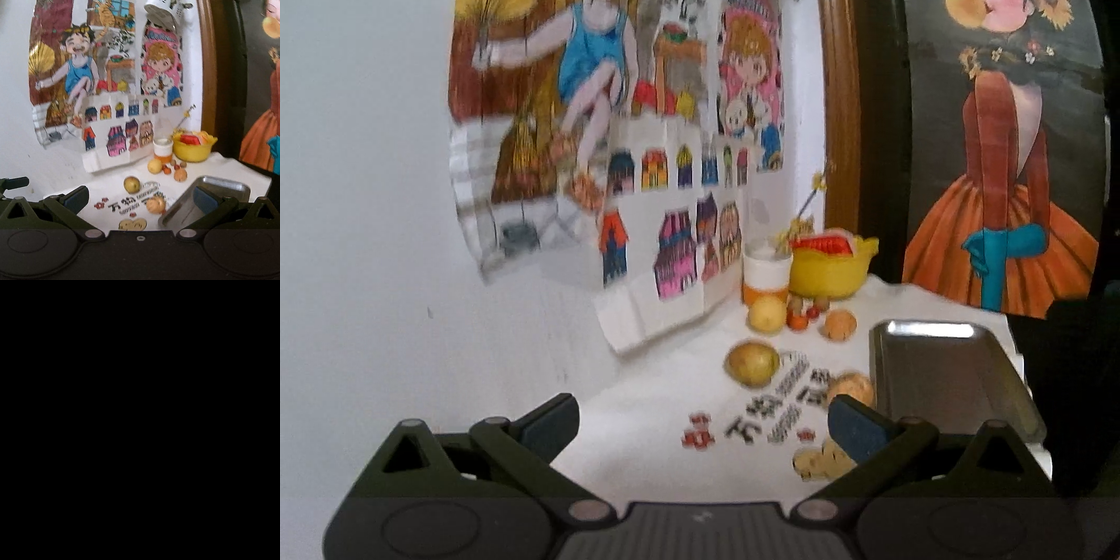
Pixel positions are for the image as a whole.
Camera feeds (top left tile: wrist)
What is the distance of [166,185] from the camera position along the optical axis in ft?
1.74

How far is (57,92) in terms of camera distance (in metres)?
0.42

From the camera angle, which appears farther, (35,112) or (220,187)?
(220,187)

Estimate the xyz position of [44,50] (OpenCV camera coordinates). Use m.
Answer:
(-0.274, -0.261, 0.352)

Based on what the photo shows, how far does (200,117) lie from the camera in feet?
2.61

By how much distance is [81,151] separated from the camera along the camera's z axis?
51.3 centimetres

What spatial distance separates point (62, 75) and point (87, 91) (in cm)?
9.8

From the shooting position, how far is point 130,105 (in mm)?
577

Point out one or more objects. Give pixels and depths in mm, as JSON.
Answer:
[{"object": "metal tray", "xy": [221, 189], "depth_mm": 476}, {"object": "brownish round fruit", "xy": [156, 205], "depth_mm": 390}, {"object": "yellow bowl", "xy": [192, 148], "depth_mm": 629}, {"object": "greenish-yellow fruit", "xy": [131, 184], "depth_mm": 476}, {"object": "white-lidded jar", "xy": [162, 149], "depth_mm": 649}, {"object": "yellow fruit", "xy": [154, 166], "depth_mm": 596}]

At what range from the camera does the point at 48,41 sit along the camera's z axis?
0.35 meters

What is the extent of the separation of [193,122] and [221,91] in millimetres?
230

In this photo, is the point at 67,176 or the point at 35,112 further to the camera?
the point at 67,176

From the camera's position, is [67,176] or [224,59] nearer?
[67,176]

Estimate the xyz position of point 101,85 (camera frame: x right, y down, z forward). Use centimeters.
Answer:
(-12.6, -17.9, 50.1)

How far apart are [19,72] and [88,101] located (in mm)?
246

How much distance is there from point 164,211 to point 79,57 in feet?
1.70

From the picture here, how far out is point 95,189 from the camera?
512mm

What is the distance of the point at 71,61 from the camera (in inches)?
16.24
